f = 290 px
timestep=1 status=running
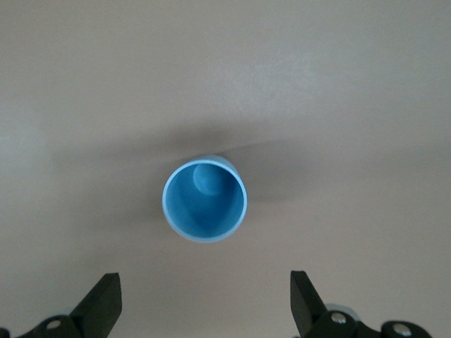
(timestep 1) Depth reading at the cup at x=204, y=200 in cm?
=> Roughly 36 centimeters from the viewpoint.
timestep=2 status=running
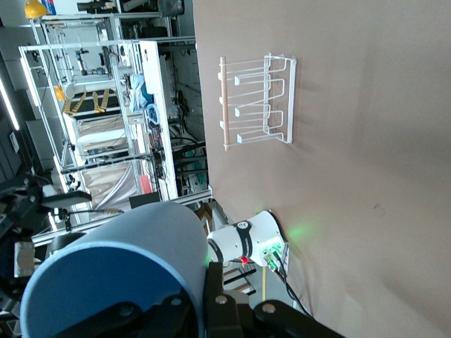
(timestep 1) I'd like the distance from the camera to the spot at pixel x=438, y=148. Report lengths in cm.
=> Depth: 35 centimeters.
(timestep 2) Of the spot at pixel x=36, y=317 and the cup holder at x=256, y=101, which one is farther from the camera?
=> I think the cup holder at x=256, y=101.
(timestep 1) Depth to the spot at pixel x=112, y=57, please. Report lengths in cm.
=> The depth is 34 centimeters.
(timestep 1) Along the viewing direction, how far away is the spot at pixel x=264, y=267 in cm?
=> Approximately 39 centimeters.
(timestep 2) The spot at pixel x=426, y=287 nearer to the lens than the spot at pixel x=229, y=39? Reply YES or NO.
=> YES
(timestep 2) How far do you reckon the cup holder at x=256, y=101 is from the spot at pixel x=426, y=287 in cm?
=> Estimated: 69 centimeters.
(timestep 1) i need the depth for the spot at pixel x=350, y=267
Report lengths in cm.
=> Close to 38 centimeters.
